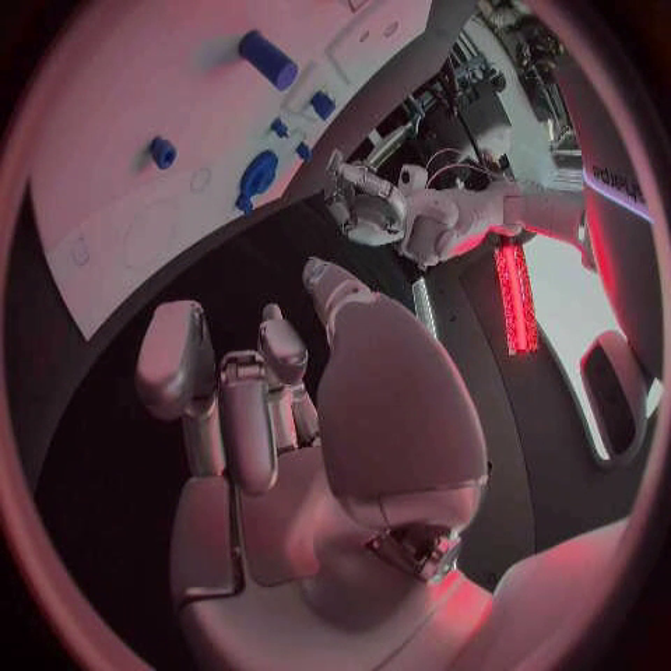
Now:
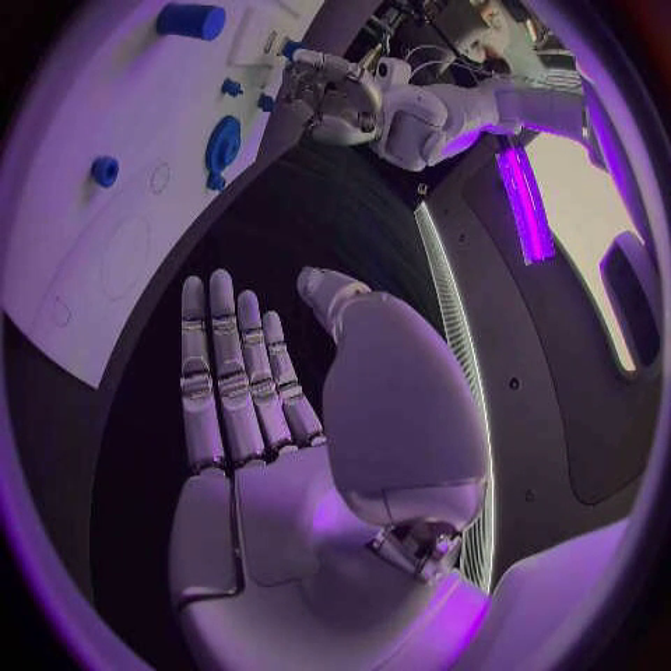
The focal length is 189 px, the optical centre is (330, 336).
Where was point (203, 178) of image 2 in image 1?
[234, 195]
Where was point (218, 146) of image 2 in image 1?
[255, 173]
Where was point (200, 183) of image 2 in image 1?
[230, 199]
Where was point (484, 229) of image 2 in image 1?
[475, 315]
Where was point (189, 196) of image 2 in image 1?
[217, 207]
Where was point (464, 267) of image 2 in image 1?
[451, 347]
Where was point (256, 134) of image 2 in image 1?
[287, 175]
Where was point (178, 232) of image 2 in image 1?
[200, 235]
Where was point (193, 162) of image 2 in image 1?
[231, 179]
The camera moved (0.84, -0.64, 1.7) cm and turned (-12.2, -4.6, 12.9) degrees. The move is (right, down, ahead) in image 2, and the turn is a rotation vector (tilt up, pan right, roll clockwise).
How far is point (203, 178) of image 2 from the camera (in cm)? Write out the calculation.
Match in image 1: (234, 195)
Lens distortion: too large to triangulate
Estimated depth ≈ 17.7 cm
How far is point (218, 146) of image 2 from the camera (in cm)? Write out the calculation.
Match in image 1: (255, 173)
Lens distortion: too large to triangulate
Estimated depth ≈ 15.5 cm
